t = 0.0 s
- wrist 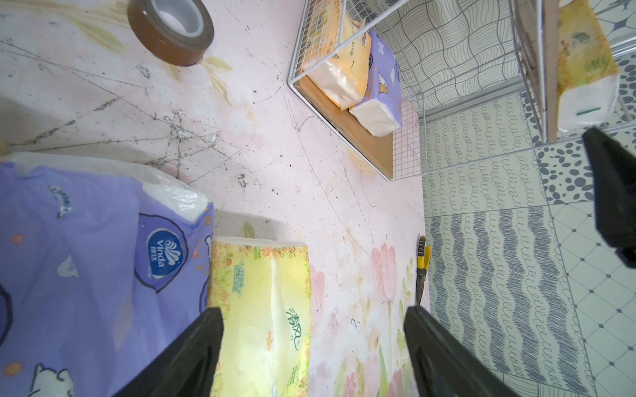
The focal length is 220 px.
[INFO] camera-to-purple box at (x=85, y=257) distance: 10 cm.
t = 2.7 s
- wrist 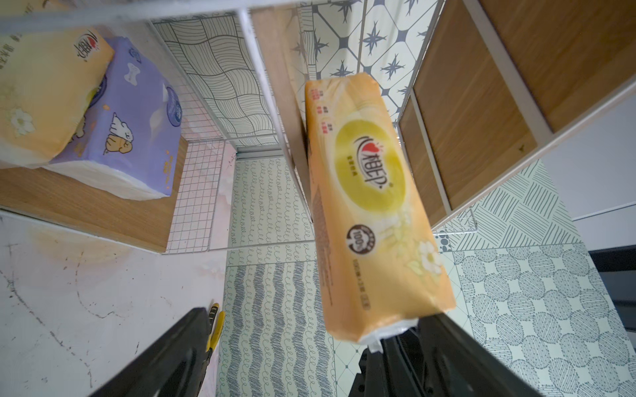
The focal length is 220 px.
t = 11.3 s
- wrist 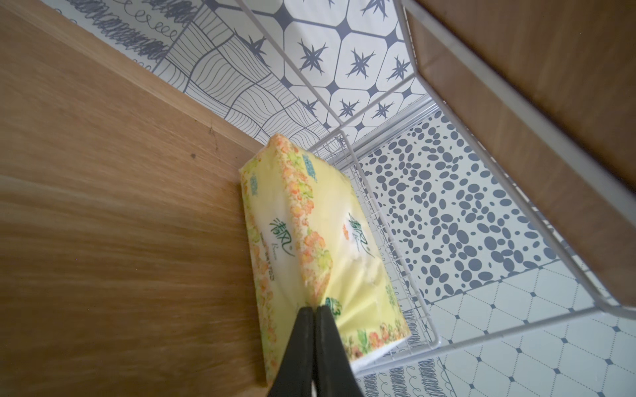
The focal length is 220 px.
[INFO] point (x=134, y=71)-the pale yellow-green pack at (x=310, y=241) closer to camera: The pale yellow-green pack at (x=310, y=241).
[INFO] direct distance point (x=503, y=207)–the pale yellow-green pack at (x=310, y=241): 43 cm.
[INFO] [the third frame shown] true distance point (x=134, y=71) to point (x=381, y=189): 47 cm.
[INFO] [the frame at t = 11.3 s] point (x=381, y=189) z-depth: 52 cm.
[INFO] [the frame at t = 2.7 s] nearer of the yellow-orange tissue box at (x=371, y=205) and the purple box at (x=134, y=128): The yellow-orange tissue box.
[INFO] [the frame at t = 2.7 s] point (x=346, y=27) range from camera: 41 cm.
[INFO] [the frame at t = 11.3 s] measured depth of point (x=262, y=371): 11 cm.
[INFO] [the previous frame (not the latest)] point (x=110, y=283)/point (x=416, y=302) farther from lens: Point (x=110, y=283).
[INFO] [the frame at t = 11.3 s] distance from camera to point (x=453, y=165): 45 cm.
